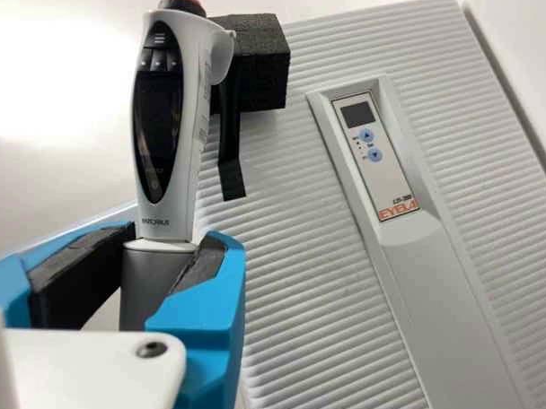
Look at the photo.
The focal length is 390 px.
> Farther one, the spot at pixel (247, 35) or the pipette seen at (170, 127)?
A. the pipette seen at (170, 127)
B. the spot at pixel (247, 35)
B
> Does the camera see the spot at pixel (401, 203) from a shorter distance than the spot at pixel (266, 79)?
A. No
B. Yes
A
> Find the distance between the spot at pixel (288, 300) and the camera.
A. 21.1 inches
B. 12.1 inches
B
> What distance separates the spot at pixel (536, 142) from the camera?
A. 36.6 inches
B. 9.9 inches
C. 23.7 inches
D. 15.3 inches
D
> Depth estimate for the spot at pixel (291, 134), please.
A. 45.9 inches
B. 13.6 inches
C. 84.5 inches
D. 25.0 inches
B
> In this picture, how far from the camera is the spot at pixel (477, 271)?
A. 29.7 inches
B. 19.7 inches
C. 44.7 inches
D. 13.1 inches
D
